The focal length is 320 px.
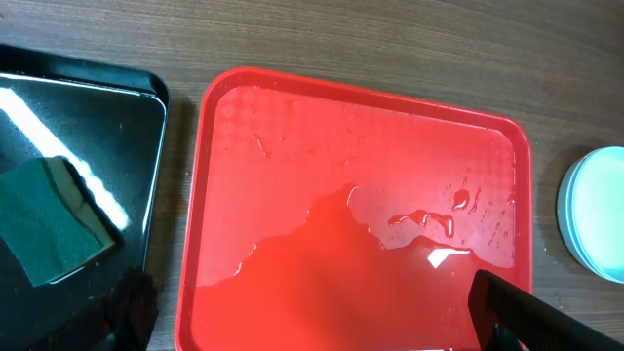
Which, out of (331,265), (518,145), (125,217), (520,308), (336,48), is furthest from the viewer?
(518,145)

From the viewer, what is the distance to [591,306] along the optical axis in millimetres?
427

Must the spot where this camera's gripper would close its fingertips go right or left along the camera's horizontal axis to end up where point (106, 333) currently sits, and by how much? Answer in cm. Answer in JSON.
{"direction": "left", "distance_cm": 4.9}

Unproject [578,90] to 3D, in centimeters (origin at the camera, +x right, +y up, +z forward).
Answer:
(38.9, 12.7, 45.8)

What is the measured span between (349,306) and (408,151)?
18.5 centimetres

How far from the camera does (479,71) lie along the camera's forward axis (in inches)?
16.19

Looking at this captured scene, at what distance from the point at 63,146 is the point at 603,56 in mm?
711

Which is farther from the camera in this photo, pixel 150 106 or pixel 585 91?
pixel 585 91

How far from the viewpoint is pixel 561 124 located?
443 mm

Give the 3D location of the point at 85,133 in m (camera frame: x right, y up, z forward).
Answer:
(-0.206, 0.039, 0.283)

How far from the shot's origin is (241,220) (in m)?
0.312

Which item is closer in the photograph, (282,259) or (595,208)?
(282,259)

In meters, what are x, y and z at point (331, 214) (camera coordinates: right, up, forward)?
(0.019, -0.041, 0.337)

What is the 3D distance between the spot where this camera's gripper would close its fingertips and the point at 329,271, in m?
0.246

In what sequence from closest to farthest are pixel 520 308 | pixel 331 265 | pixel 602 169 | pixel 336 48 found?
pixel 520 308 < pixel 331 265 < pixel 336 48 < pixel 602 169

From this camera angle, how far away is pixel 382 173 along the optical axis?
358 mm

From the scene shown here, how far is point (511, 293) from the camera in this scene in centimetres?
7.5

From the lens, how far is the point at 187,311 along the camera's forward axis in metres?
0.290

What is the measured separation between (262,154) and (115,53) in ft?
0.551

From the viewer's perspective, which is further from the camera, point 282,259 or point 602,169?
point 602,169

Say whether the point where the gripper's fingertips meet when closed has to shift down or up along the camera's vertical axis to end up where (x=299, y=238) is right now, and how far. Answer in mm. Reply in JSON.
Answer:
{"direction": "down", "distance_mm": 30}

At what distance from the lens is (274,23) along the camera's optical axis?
1.122 ft

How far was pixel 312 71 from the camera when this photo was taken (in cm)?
34.9

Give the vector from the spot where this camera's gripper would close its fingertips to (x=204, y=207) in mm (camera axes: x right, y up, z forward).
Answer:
(-104, 4, 208)

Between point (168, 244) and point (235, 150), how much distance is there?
109 mm

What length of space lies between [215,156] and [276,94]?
9.0 centimetres

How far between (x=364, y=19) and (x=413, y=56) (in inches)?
2.94
